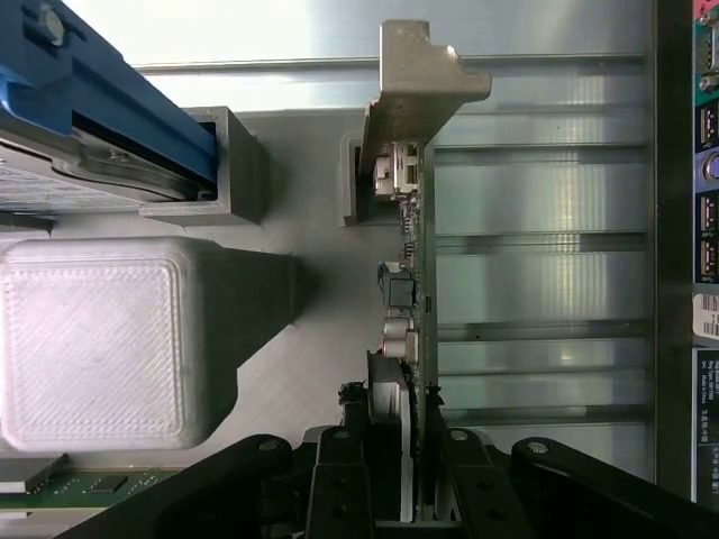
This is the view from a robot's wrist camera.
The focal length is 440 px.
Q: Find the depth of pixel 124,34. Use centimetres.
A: 19.9 centimetres
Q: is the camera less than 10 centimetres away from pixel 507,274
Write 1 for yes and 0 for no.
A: 0
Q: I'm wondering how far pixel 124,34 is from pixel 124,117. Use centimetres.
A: 13.8 centimetres
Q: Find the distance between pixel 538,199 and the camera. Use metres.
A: 0.197 metres
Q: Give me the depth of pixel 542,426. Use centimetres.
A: 20.2 centimetres
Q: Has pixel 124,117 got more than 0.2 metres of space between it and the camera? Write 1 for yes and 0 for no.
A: 0
